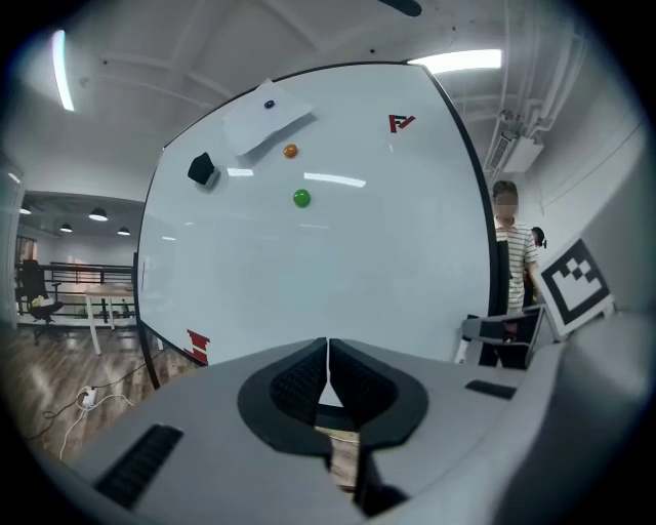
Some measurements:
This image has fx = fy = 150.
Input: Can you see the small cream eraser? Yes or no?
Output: no
